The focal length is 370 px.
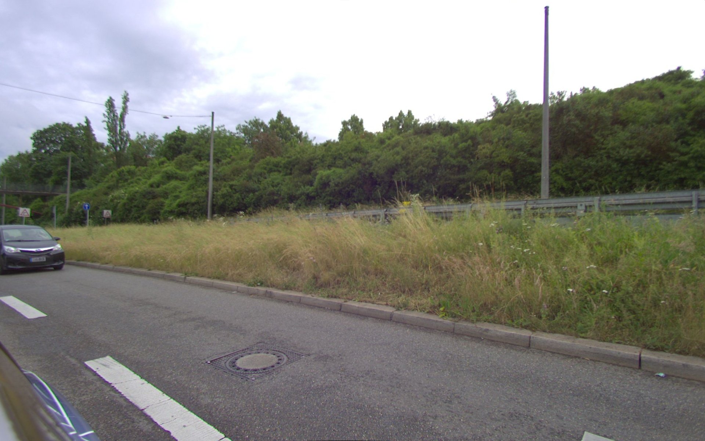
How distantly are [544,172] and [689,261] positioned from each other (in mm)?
16529

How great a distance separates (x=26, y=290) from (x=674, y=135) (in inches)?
983

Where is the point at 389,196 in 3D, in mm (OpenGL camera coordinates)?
(3151, 1632, -27157)

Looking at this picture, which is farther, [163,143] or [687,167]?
[163,143]

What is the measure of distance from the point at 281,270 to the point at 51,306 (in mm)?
4394

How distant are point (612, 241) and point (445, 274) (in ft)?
8.13

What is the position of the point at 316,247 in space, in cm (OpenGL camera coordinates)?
(-69, -63, -832)

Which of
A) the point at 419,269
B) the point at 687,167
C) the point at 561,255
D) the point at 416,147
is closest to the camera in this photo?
the point at 561,255

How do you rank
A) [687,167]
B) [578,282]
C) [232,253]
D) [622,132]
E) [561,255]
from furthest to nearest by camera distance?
1. [622,132]
2. [687,167]
3. [232,253]
4. [561,255]
5. [578,282]

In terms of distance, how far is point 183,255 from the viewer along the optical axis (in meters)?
10.2

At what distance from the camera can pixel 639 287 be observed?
4.30 m

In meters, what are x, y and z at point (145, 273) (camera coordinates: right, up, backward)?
(-5.98, -1.55, -10.89)

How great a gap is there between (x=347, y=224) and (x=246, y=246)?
2782mm

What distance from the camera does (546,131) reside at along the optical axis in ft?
63.9

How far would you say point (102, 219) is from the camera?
49.4 meters

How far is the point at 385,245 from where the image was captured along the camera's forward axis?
792 centimetres

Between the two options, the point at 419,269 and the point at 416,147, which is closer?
the point at 419,269

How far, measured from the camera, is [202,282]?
29.0 ft

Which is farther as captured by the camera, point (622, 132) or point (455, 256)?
point (622, 132)

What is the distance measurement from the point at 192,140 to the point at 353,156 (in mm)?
43107

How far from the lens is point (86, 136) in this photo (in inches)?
2899

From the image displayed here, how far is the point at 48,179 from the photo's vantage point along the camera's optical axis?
255ft

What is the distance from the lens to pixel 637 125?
1947 cm
